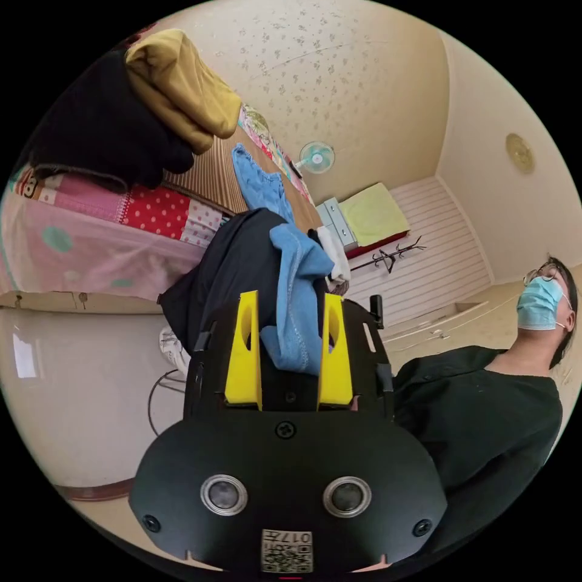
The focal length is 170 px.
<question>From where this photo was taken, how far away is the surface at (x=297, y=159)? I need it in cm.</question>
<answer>The camera is 193.6 centimeters from the surface at (x=297, y=159).</answer>
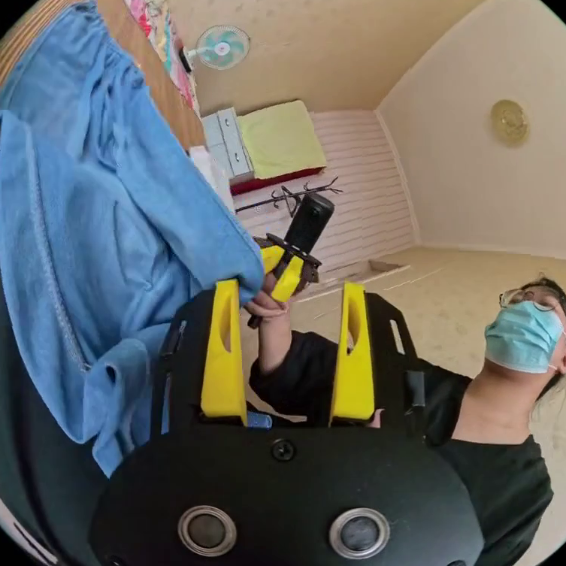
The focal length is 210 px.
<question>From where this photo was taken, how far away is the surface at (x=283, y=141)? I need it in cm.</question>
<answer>The camera is 267.2 centimeters from the surface at (x=283, y=141).</answer>
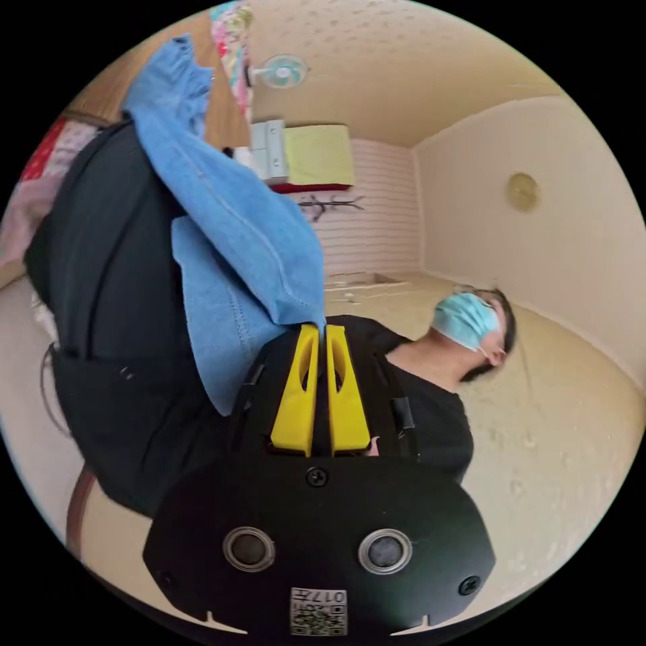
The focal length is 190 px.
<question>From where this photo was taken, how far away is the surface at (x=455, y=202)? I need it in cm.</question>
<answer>The camera is 235.4 centimeters from the surface at (x=455, y=202).</answer>
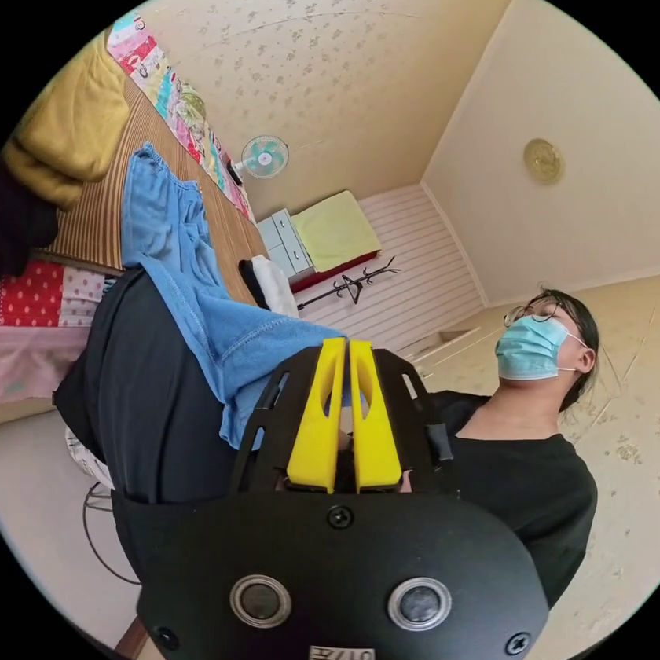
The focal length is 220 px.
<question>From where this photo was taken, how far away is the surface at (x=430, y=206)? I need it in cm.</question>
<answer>The camera is 361.1 centimeters from the surface at (x=430, y=206).</answer>
